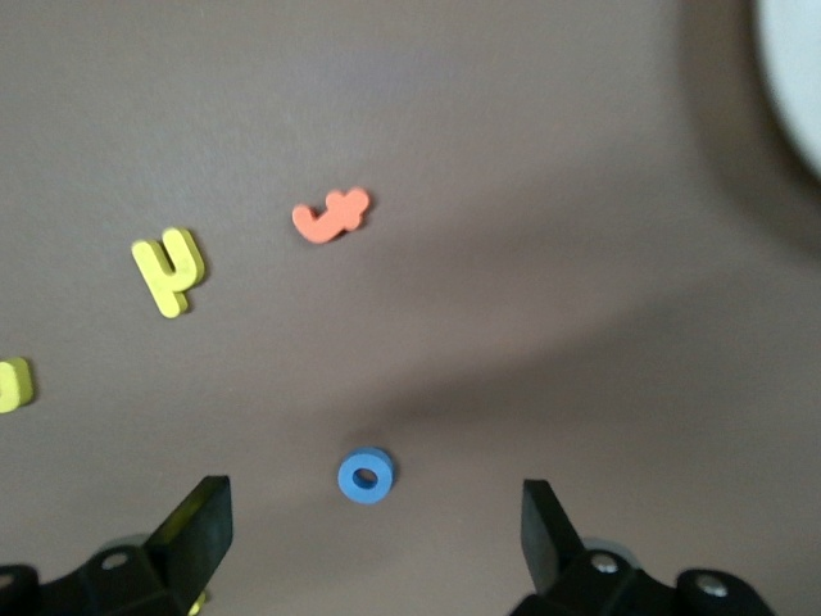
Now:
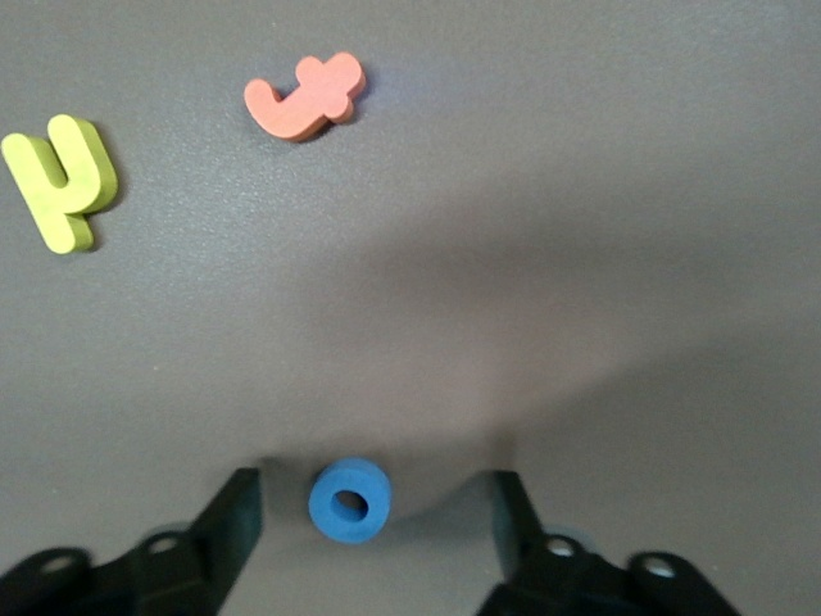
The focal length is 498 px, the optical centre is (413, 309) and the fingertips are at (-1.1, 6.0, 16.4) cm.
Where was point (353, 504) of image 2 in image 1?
[367, 477]
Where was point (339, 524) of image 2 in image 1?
[357, 490]
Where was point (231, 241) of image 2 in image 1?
[281, 305]
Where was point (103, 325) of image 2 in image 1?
[194, 361]
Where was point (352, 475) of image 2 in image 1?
[367, 458]
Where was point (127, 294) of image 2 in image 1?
[210, 341]
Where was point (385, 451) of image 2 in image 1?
[389, 443]
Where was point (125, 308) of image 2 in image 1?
[209, 350]
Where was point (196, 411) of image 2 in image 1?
[259, 417]
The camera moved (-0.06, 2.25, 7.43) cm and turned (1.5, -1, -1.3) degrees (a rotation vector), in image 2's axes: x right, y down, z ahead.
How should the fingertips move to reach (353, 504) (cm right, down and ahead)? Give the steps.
In image 1: (367, 477)
Lens distortion: small
Without the rotation = (367, 477) rotated by (-1.5, 1, 1.3) degrees = (371, 490)
Disparity in x = 371 − 353 = 18 px
Pixels from centre = 371 − 413 = -42 px
Depth = (focal length × move right − pixels from centre × move ahead) ÷ disparity = (498 × (-0.06) − (-42) × 7.43) ÷ 18 = (-29.88 − (-312.06)) ÷ 18 = 282.18 ÷ 18 = 15.7 cm
Right of the camera = (x − centre x) × depth ÷ focal length = (353 − 413) × 15.7 ÷ 498 = -1.9 cm
Down from the camera = (y − centre y) × depth ÷ focal length = (504 − 309) × 15.7 ÷ 498 = 6.1 cm
Offset = (right, down, depth) − fingertips = (-1.9, 6.1, 15.7) − (-1.1, 6.0, 16.4) = (-0.8, 0.1, -0.7) cm
Between the fingers? yes
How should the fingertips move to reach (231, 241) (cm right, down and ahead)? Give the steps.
In image 1: (281, 305)
Lens distortion: small
Without the rotation = (281, 305) rotated by (-1.5, 1, 1.3) degrees = (290, 315)
Disparity in y = 315 − 241 = 74 px
Pixels from centre = 315 − 309 = 6 px
Depth = (focal length × move down − pixels from centre × move ahead) ÷ disparity = (498 × 2.25 − 6 × 7.43) ÷ 74 = (1120.5 − 44.58) ÷ 74 = 1075.92 ÷ 74 = 14.5 cm
Right of the camera = (x − centre x) × depth ÷ focal length = (231 − 413) × 14.5 ÷ 498 = -5.3 cm
Down from the camera = (y − centre y) × depth ÷ focal length = (241 − 309) × 14.5 ÷ 498 = -2.0 cm
Offset = (right, down, depth) − fingertips = (-5.3, -2.0, 14.5) − (-1.1, 6.0, 16.4) = (-4.2, -8.0, -1.9) cm
Between the fingers? no
